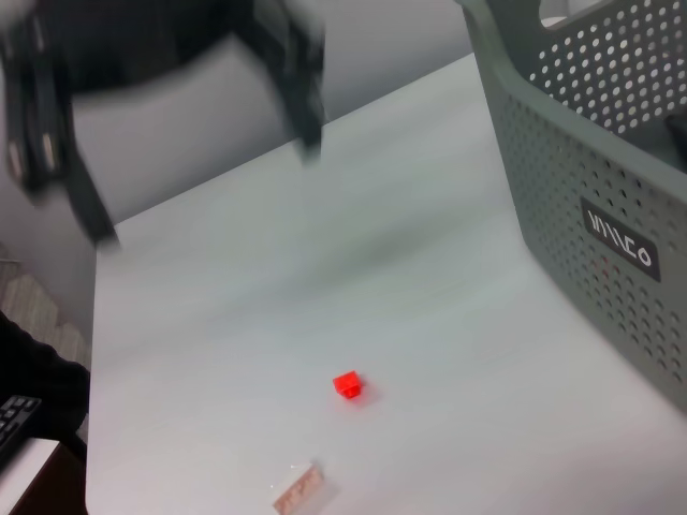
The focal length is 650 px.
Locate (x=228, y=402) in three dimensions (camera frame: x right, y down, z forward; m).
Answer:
(-0.086, 0.101, 0.461)

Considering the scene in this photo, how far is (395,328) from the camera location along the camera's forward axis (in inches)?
17.98

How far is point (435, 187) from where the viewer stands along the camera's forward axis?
0.57 m

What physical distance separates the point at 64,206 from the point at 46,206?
1.9cm

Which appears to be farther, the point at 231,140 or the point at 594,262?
the point at 231,140

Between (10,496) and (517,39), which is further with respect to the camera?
(10,496)

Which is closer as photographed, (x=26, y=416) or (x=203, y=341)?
(x=203, y=341)

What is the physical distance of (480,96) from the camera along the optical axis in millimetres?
668

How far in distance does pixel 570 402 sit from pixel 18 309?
2.40 metres

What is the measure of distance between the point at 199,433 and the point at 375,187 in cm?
27.7

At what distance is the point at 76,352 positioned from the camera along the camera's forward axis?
2025 mm

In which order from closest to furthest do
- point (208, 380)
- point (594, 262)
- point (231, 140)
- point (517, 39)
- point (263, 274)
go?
1. point (594, 262)
2. point (517, 39)
3. point (208, 380)
4. point (263, 274)
5. point (231, 140)

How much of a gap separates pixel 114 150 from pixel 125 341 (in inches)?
10.27

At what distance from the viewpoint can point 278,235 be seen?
0.60 metres

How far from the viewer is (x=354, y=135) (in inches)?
27.61

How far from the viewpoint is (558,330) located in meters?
0.40

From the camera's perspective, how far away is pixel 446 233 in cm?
51.8

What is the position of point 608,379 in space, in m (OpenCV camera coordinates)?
(0.144, 0.066, 0.367)

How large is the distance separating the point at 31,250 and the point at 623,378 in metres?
0.66

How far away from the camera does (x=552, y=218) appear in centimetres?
37.0

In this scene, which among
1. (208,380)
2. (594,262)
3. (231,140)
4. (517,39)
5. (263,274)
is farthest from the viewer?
(231,140)

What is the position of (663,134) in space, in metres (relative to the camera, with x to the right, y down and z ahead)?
(0.234, -0.094, 0.489)

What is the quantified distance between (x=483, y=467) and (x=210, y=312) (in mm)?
281
